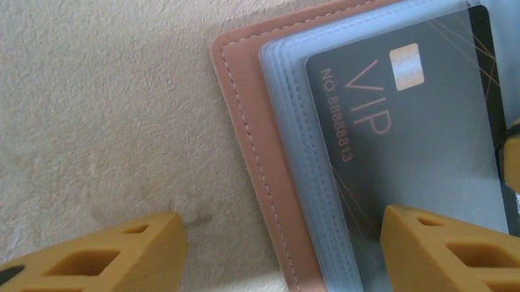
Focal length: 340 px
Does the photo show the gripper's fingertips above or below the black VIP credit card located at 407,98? In the photo, the gripper's fingertips are below the black VIP credit card located at 407,98.
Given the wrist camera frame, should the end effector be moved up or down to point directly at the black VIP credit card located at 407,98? That's a move up.
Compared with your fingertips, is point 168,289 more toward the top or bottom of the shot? Point 168,289 is closer to the bottom edge than the fingertips.
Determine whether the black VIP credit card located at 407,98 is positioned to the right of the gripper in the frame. yep
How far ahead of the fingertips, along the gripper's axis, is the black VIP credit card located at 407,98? Roughly 1.7 cm.
